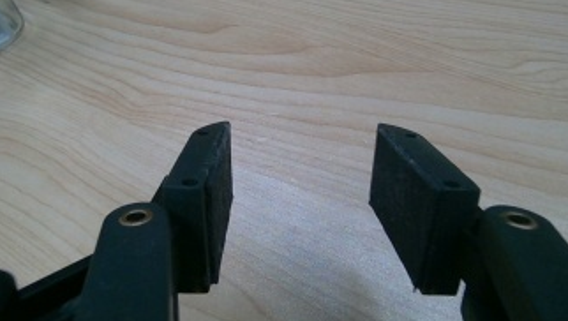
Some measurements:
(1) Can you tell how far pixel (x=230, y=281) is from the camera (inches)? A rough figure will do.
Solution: 5
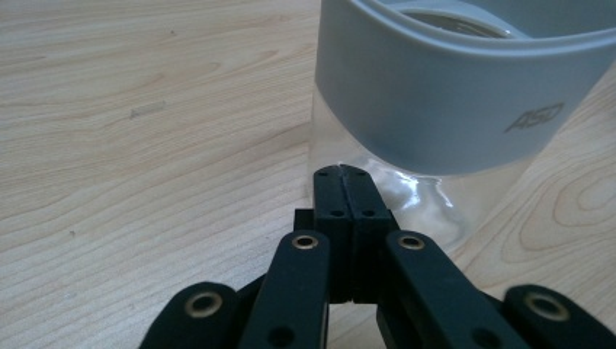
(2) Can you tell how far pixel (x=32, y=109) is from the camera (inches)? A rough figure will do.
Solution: 8
